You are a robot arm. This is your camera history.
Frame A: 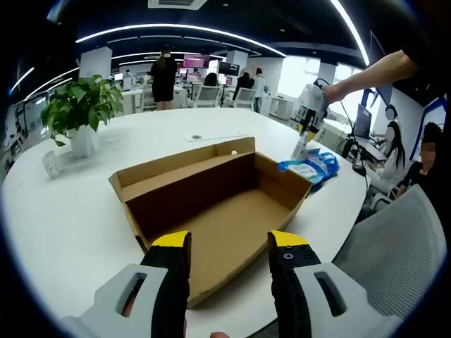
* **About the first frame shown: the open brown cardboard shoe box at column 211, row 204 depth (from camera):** 305 mm.
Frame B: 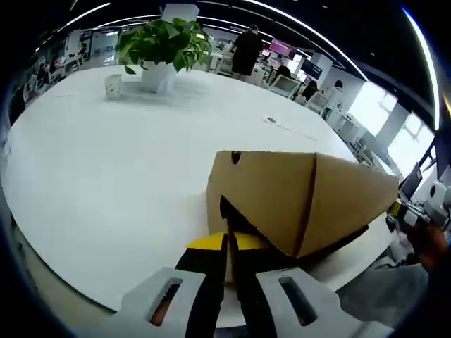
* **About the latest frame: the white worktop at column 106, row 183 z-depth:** 190 mm.
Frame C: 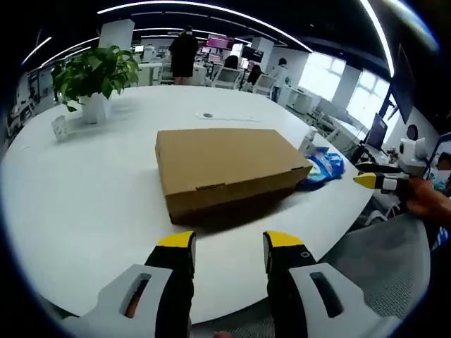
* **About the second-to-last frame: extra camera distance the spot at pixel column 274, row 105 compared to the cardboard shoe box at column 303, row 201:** 705 mm.
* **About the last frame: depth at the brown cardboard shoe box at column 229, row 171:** 221 mm.
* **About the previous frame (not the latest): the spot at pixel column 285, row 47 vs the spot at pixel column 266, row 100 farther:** The spot at pixel column 285, row 47.
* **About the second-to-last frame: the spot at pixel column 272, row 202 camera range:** 74 mm.
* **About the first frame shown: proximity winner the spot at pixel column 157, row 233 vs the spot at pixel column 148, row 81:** The spot at pixel column 157, row 233.
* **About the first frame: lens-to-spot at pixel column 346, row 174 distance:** 511 mm.
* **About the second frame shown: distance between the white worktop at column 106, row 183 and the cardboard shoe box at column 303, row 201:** 282 mm.
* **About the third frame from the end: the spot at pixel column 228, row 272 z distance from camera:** 186 mm.
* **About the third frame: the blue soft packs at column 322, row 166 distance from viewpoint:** 435 mm.
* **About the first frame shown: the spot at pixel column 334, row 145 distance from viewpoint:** 2173 mm.
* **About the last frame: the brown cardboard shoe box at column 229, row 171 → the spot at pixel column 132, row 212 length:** 189 mm.
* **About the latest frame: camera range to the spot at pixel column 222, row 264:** 194 mm.
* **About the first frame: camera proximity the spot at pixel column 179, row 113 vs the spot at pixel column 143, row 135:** The spot at pixel column 143, row 135.
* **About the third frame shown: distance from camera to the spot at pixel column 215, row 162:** 228 mm.
